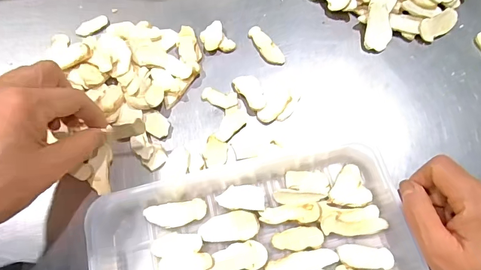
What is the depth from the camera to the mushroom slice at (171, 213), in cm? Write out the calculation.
Edges: (145, 219), (207, 208)
Actual size across the line of sight ≈ 4.9 cm
Size in pixels = √((207 - 145)² + (219 - 208)²) = 63 px
Focal length ≈ 350 px
Distance = focal length × actual size / size in pixels = 350 × 4.9 / 63 = 27.2 cm
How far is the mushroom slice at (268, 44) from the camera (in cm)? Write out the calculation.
Edges: (251, 27), (281, 65)
Actual size across the line of sight ≈ 4.7 cm
Size in pixels = √((281 - 251)² + (65 - 27)²) = 48 px
Distance = focal length × actual size / size in pixels = 350 × 4.7 / 48 = 34.3 cm
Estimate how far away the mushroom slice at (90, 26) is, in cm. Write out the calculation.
Edges: (75, 33), (108, 20)
Actual size across the line of sight ≈ 3.6 cm
Size in pixels = √((108 - 75)² + (33 - 20)²) = 35 px
Distance = focal length × actual size / size in pixels = 350 × 3.6 / 35 = 36.0 cm
